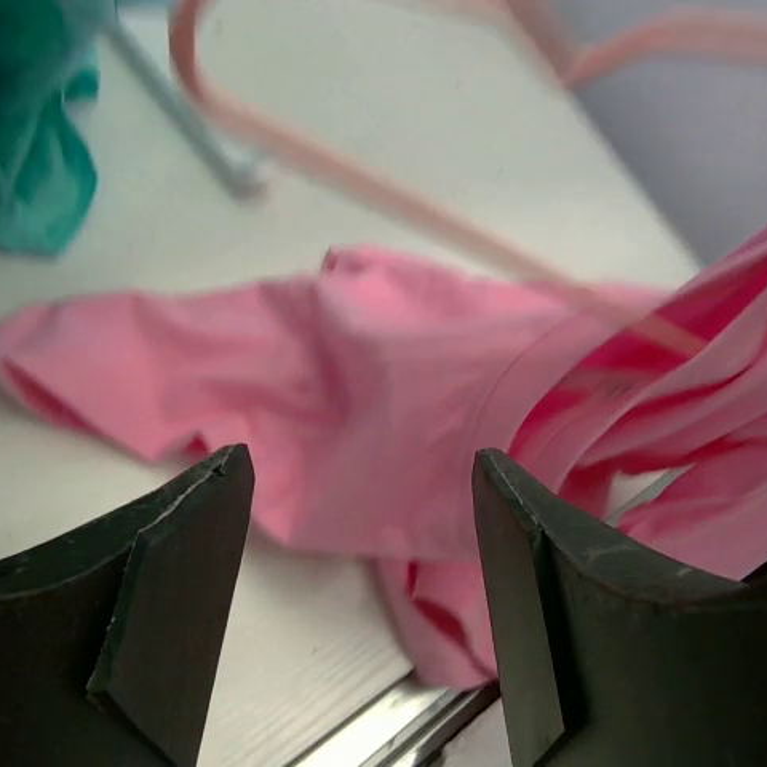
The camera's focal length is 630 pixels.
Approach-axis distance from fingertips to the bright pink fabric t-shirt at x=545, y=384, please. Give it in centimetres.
6.8 centimetres
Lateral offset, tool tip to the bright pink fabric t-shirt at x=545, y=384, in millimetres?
65 millimetres right
